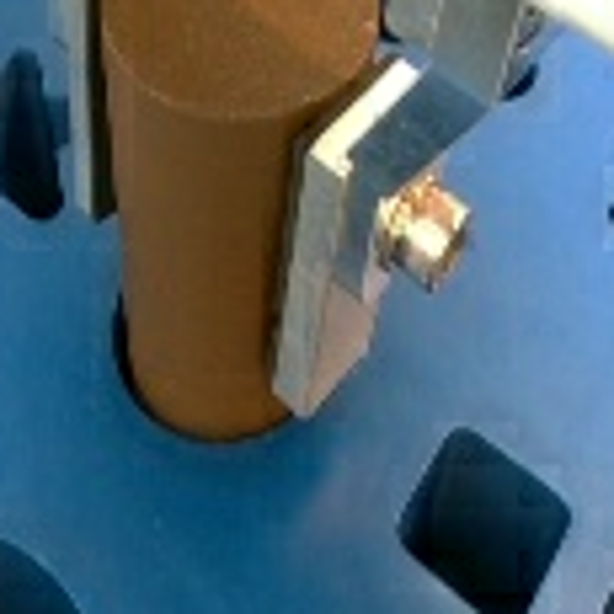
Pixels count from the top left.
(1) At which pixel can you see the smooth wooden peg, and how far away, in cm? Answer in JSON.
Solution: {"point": [221, 162], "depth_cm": 12}
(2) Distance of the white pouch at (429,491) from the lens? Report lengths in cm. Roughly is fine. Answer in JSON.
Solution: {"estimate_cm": null}
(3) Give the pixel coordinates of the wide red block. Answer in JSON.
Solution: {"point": null}
